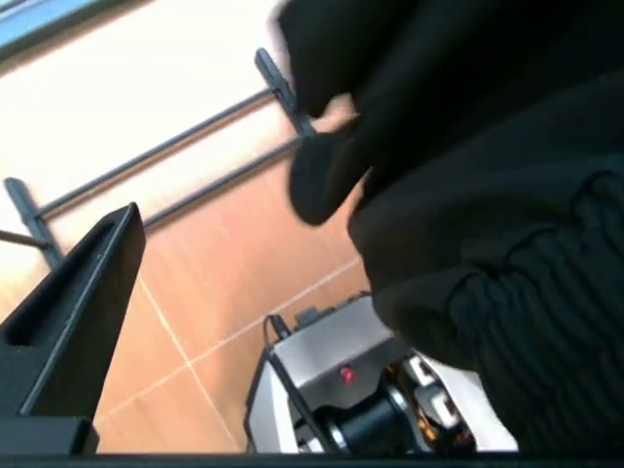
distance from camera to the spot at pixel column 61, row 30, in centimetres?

98.1 centimetres

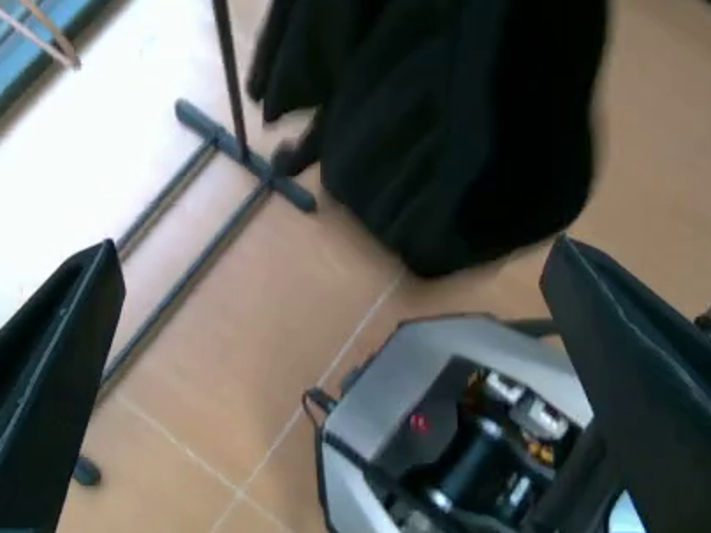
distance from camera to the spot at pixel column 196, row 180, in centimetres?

122.3 centimetres

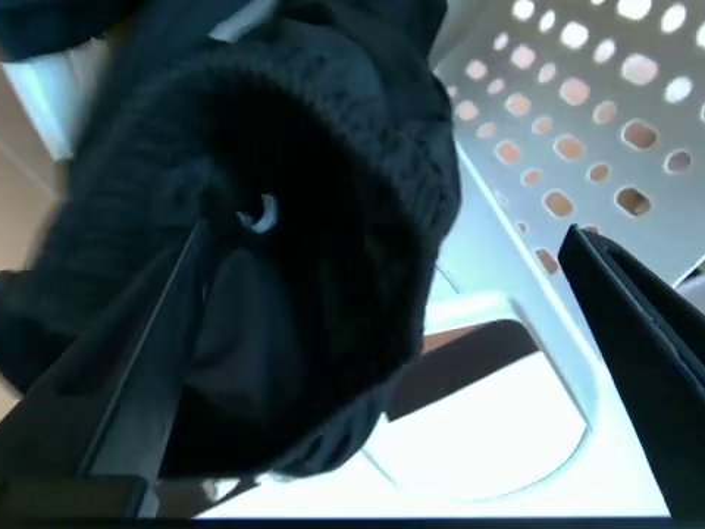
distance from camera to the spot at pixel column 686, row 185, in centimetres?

28.1 centimetres

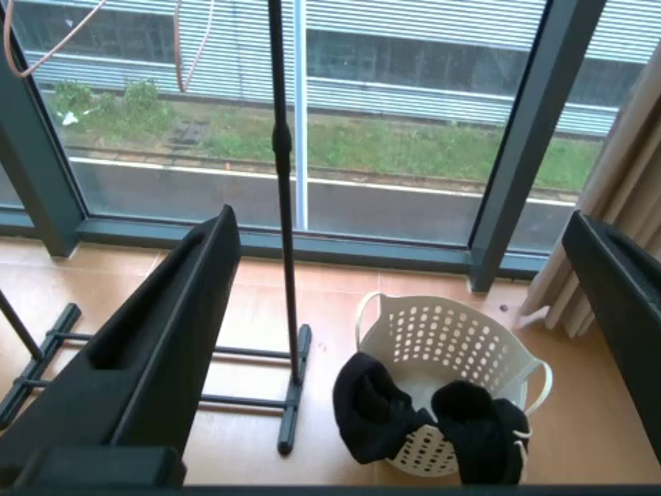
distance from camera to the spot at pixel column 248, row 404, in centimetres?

121.4 centimetres

